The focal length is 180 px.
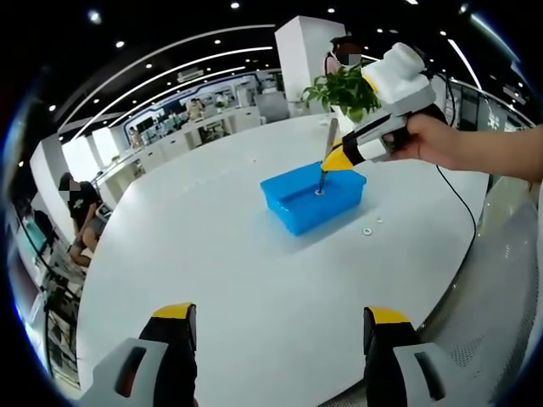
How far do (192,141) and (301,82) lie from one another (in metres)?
2.057

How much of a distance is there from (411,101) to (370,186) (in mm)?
268

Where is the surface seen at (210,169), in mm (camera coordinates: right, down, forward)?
(-251, -179, 589)

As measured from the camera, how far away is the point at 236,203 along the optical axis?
39.6 cm

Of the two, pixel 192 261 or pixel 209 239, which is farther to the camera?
pixel 209 239

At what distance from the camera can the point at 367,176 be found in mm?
397

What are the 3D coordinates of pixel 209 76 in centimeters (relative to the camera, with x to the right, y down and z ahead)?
(-211.5, -423.6, 375.1)

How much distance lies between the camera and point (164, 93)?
343.1 cm

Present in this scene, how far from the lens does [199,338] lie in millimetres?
181

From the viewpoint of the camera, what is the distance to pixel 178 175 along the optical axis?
0.629m

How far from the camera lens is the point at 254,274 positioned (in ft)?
0.823

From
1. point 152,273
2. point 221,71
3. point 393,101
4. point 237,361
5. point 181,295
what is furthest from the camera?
point 221,71

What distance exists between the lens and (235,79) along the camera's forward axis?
4.114m

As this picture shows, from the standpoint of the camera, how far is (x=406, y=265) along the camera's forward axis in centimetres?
21.0

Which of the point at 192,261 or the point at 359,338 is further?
the point at 192,261

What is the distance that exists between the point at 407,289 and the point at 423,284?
0.099 feet

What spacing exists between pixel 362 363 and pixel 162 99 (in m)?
6.157
